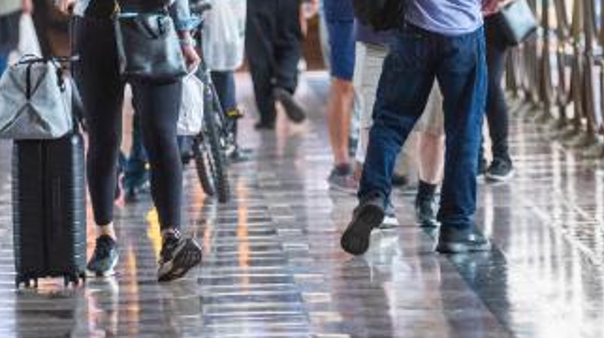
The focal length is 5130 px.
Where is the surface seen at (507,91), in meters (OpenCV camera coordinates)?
(1.54, -0.59, 38.56)

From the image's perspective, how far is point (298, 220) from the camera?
964 inches

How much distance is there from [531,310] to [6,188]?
918 centimetres

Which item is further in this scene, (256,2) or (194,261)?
(256,2)

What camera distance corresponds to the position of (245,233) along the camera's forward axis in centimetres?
2359

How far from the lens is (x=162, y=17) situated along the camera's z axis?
2011cm

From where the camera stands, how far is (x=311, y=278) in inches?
817

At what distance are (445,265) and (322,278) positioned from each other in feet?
2.45

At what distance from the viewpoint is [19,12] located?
126 ft

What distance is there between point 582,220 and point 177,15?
4289 millimetres

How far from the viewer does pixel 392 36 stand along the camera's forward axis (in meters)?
21.9

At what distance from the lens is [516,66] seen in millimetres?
38442

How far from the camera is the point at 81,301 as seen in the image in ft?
65.1

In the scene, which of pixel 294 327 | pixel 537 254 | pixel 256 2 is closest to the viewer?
pixel 294 327

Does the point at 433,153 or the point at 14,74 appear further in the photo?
the point at 433,153

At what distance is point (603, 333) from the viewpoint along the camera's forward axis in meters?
17.8

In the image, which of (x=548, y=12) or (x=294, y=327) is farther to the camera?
(x=548, y=12)

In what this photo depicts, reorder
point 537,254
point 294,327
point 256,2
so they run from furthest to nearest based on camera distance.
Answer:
1. point 256,2
2. point 537,254
3. point 294,327

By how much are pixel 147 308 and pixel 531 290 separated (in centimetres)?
155

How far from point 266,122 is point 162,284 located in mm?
12952

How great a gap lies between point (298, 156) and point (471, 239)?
846 centimetres

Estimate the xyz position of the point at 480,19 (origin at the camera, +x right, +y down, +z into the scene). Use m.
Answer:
(0.75, -0.63, 21.61)

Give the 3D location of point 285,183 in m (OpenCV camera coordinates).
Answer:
(-0.09, 0.08, 27.62)
